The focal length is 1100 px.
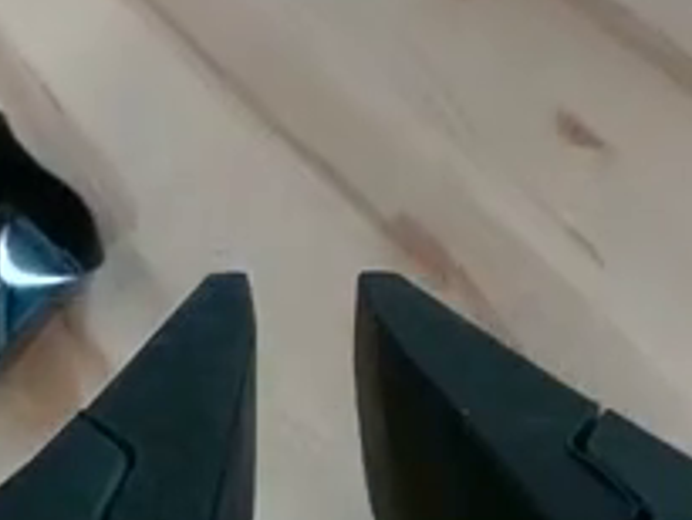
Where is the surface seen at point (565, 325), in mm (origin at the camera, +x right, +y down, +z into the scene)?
(67, 20, 356)

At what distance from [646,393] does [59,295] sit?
0.192 m

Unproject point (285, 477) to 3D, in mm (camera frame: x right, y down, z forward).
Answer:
(-20, 68, 354)

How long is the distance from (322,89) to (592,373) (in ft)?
0.463

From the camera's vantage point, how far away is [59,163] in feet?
1.373

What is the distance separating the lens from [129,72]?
0.429 m

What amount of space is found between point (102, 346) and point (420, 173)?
0.414 feet

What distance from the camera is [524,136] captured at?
1.262 ft

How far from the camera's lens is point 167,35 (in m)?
0.433

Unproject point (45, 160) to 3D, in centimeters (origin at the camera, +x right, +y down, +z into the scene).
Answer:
(-11.9, -3.9, 42.0)

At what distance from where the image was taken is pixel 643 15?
1.293 ft

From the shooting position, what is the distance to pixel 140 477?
2.62 inches

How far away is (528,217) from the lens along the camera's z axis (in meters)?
0.373

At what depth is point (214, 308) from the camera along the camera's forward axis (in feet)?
0.314

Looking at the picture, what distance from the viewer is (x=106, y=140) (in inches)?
16.48

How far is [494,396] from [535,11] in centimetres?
34.3

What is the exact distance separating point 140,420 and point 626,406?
288 millimetres

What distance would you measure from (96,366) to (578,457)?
32.6cm
